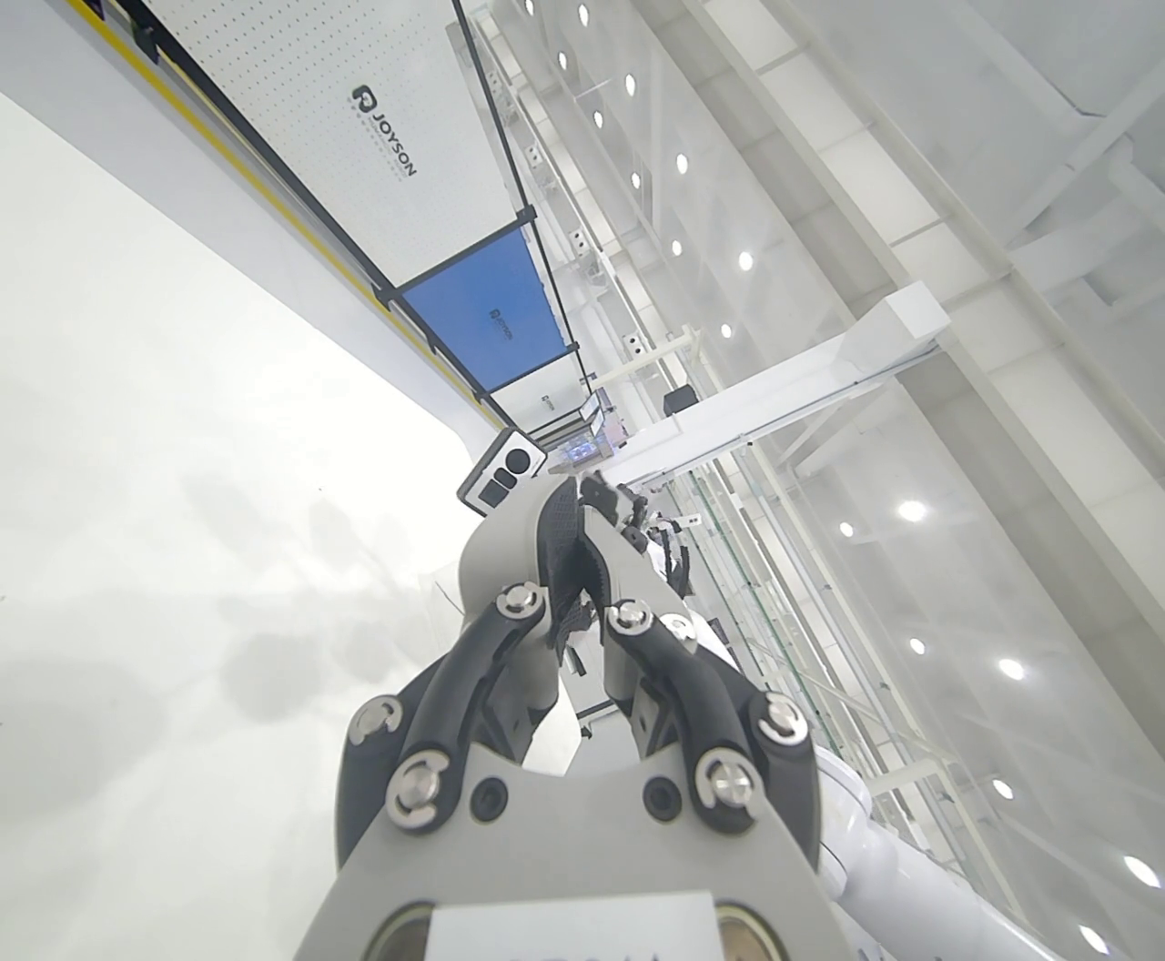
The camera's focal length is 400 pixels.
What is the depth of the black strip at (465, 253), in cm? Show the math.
True size ≈ 89.9 cm
Endpoints: (405, 292), (535, 210)
Size in the image = √((535 - 405)² + (292 - 210)²) = 154 px
Distance from the camera = focal length × true size / size in the image = 400 × 89.9 / 154 = 233.5 cm
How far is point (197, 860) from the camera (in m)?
0.166
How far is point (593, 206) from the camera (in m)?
5.557
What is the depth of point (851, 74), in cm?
319.6
